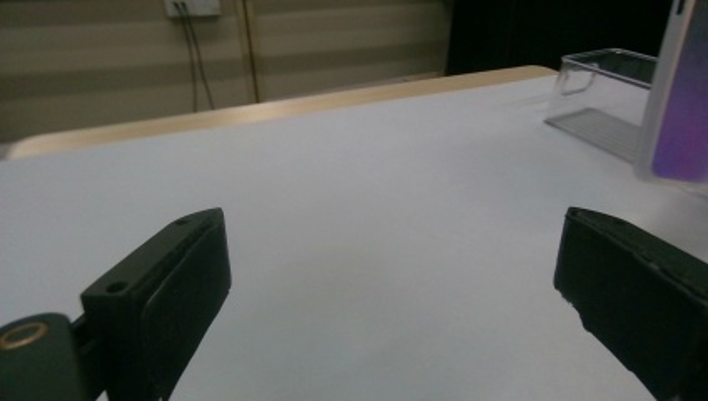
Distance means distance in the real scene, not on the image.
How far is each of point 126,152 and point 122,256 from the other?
0.139 meters

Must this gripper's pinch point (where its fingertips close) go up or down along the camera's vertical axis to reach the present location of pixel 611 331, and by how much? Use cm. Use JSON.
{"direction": "down", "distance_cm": 2.2}

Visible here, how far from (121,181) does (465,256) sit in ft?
0.909

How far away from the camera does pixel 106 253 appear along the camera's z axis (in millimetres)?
235

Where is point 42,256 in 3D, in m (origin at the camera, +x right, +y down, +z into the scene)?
(-0.200, 0.036, 0.231)

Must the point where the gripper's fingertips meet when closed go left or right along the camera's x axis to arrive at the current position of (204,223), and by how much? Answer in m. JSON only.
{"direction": "left", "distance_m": 0.045}

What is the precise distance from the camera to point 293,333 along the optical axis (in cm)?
19.5

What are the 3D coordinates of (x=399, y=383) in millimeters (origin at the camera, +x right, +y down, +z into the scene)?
(23, 89, 175)

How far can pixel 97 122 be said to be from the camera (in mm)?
1261

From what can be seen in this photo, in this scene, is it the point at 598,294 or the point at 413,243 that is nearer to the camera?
the point at 598,294

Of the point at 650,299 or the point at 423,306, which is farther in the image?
the point at 423,306

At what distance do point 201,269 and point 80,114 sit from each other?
148.8cm

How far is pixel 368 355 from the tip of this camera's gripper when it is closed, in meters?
0.105

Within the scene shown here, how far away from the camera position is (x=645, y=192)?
311mm

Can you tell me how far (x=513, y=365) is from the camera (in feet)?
0.605

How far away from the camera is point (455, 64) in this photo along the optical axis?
1.420 m

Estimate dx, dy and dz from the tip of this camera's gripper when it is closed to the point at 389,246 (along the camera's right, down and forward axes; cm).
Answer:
(1.5, 2.5, 13.7)

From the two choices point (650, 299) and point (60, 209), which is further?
point (60, 209)

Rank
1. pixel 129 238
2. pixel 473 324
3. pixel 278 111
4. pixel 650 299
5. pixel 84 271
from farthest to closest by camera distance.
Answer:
pixel 278 111
pixel 129 238
pixel 84 271
pixel 473 324
pixel 650 299

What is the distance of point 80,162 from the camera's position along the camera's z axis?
31.4 cm

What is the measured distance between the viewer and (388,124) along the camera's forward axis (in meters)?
0.397

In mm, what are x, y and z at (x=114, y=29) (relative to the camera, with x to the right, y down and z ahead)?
(-759, -544, 1141)

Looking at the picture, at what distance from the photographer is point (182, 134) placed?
36.0 centimetres

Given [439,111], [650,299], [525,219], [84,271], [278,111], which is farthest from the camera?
[278,111]

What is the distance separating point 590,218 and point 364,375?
13.4 cm

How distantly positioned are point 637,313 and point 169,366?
9.1 centimetres

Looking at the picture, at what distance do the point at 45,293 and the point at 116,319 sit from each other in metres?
0.210
